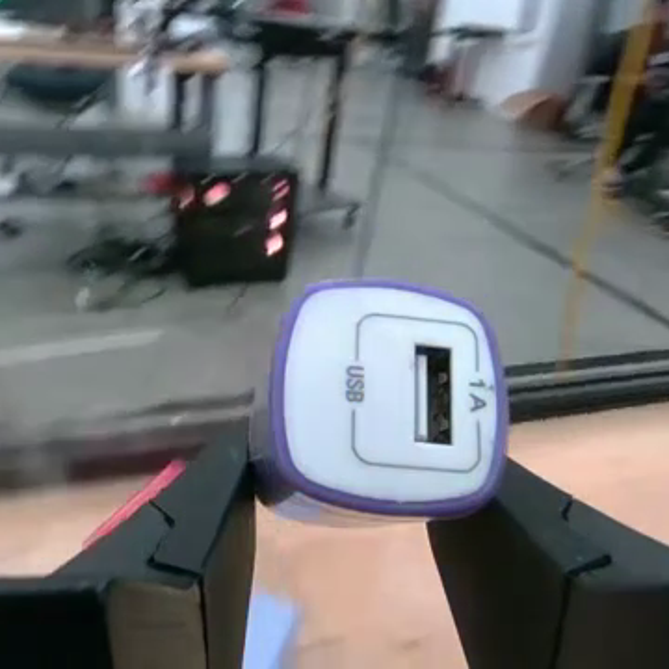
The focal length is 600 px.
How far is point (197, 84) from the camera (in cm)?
253.2
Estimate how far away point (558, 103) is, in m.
5.51
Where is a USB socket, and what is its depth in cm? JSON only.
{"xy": [433, 396], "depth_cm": 7.8}
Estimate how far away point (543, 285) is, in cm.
279.6
